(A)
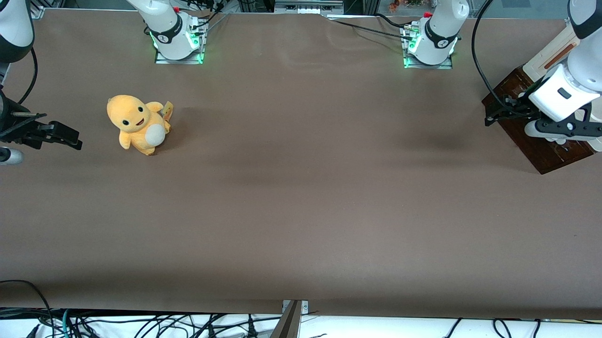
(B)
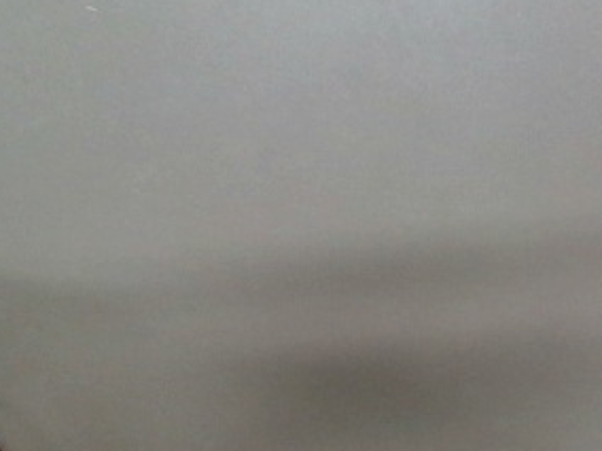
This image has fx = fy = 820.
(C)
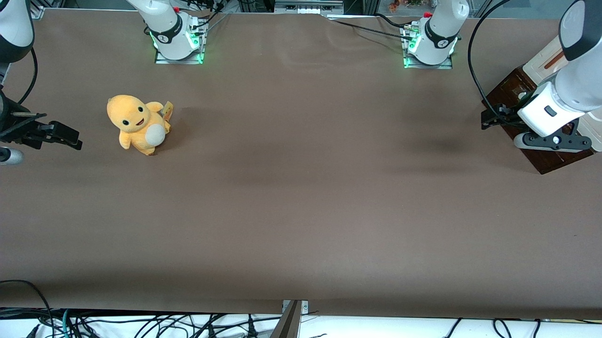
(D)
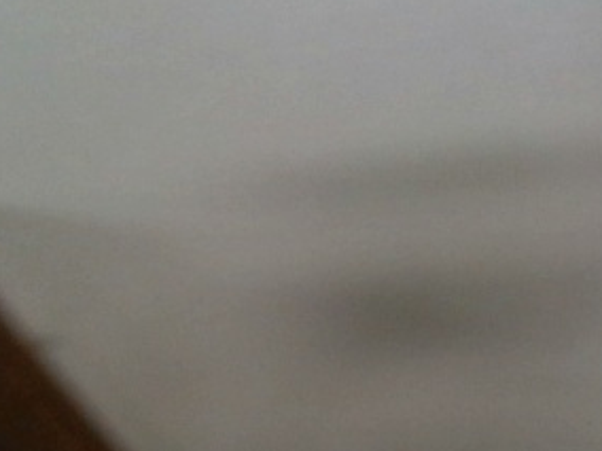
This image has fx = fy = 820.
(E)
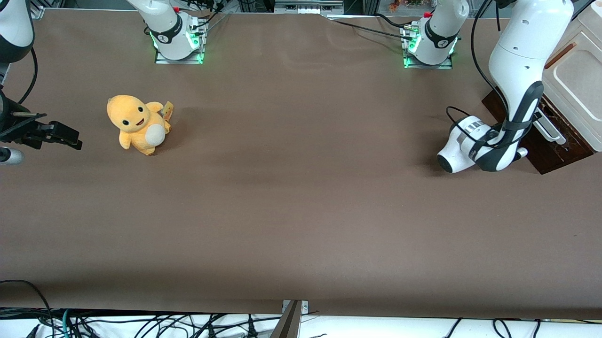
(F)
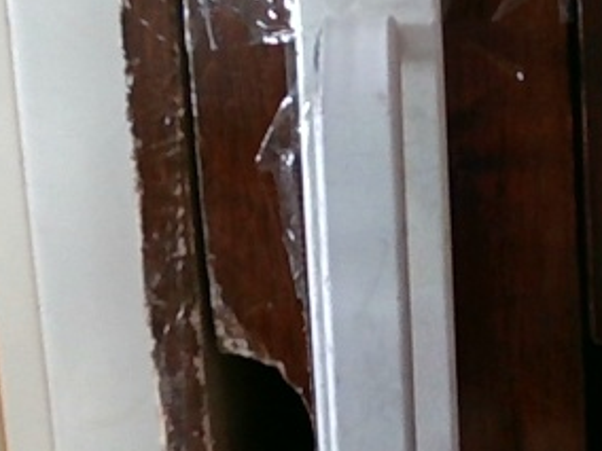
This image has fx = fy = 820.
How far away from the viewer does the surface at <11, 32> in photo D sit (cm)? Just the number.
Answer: 54.7
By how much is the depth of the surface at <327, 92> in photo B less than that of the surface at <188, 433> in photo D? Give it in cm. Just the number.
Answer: 8.2
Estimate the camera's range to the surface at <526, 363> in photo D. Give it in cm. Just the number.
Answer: 54.4
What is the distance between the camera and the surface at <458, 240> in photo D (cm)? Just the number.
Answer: 52.7
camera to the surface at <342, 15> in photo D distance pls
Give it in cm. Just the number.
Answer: 49.7
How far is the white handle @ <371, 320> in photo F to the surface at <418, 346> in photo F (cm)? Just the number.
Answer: 1.1
